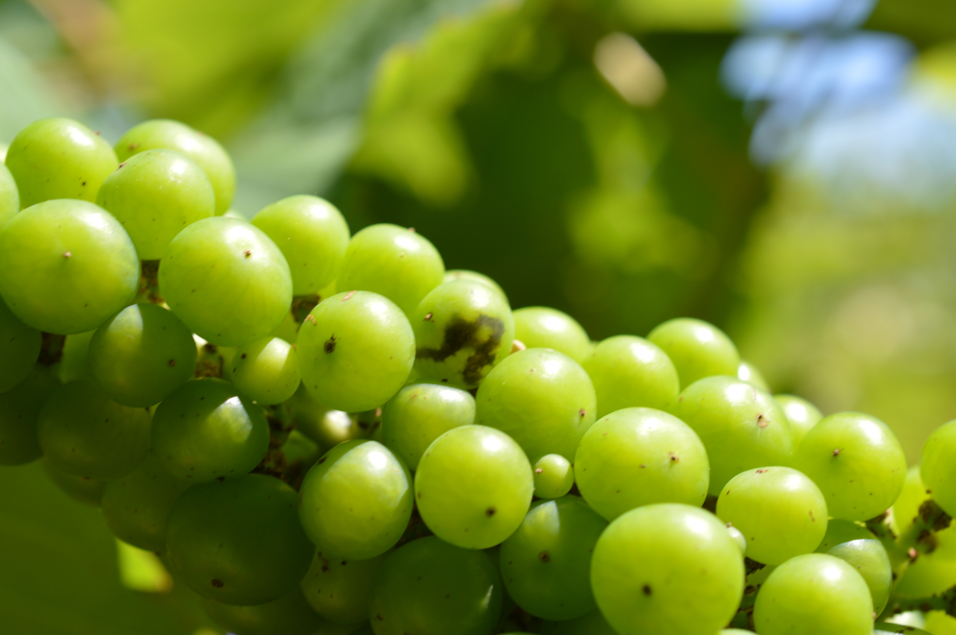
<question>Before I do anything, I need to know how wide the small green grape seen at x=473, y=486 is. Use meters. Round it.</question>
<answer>0.01</answer>
